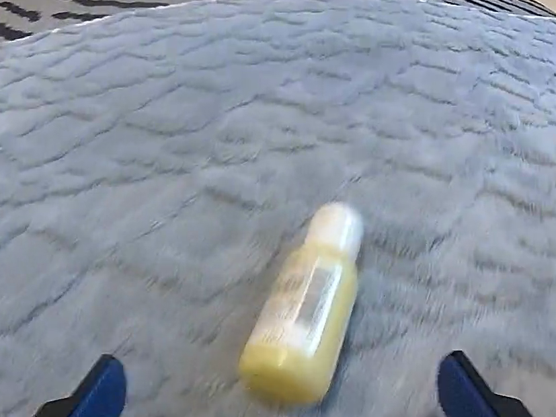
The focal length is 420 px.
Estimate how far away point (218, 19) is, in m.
0.381
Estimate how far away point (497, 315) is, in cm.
16.1
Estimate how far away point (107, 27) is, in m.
0.386
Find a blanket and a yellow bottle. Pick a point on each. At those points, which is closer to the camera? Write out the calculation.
Blanket: at (352, 114), depth ≈ 25.9 cm
Yellow bottle: at (302, 306), depth ≈ 13.5 cm
Depths: 13.5 < 25.9
Closer to the camera: yellow bottle
